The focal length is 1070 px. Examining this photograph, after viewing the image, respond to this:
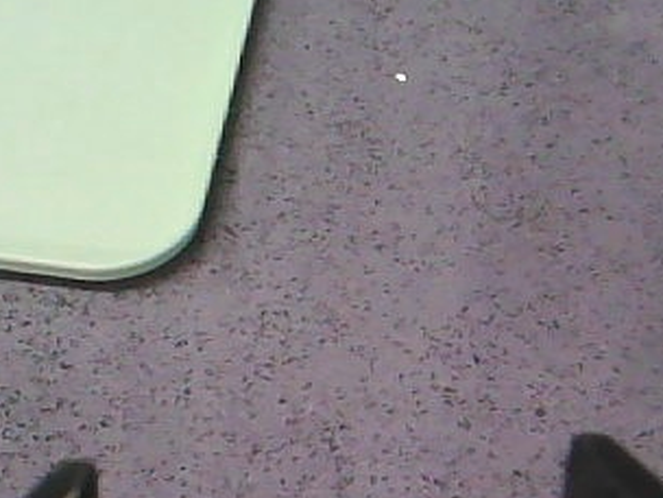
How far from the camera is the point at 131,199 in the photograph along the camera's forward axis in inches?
15.17

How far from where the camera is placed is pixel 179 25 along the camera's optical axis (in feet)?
1.488

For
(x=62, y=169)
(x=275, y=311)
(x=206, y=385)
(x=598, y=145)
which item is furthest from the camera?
(x=598, y=145)

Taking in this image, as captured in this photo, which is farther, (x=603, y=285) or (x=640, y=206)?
(x=640, y=206)

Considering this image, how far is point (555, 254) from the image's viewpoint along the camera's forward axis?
38.9 cm

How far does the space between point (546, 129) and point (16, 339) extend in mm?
221

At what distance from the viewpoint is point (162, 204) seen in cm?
38.5

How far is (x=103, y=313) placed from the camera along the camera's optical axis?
13.95 inches

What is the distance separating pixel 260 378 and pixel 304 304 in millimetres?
33

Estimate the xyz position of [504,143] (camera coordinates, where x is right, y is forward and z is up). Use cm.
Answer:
(6.9, 42.5, 4.2)

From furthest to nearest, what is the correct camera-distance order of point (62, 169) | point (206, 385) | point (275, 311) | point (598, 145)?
point (598, 145)
point (62, 169)
point (275, 311)
point (206, 385)

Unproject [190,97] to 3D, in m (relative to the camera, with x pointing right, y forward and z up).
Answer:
(-0.056, 0.425, 0.060)

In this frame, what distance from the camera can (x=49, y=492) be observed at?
104mm

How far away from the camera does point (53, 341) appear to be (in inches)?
13.60

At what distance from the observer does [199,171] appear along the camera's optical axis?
1.279 ft

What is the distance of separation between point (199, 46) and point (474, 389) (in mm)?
192

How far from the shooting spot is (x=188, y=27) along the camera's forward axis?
1.490 ft

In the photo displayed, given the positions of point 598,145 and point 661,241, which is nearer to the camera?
point 661,241

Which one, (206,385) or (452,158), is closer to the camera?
(206,385)

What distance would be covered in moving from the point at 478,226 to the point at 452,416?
0.274ft

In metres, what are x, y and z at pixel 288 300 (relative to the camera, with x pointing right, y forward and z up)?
(-0.014, 0.364, -0.017)

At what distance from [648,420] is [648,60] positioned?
7.39 inches

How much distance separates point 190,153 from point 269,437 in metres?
0.123
